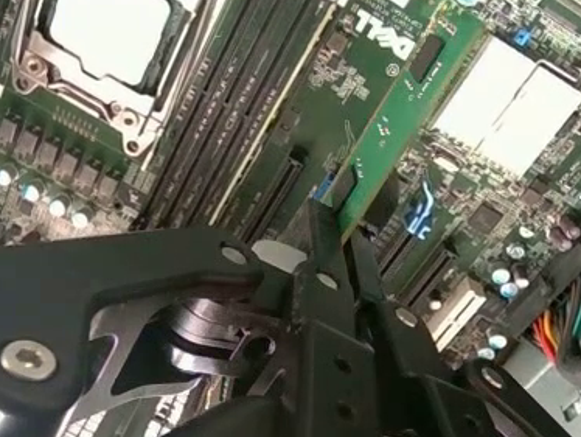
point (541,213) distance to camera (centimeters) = 27.5
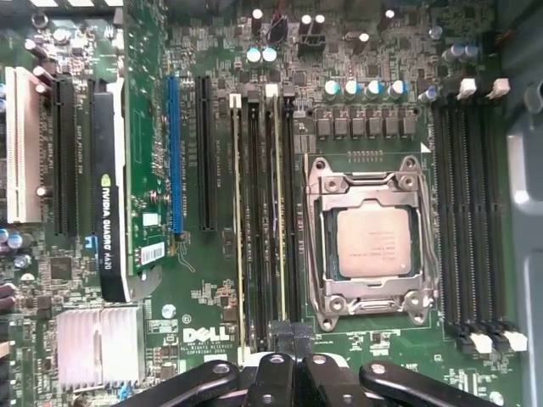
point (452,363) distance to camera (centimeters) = 20.3
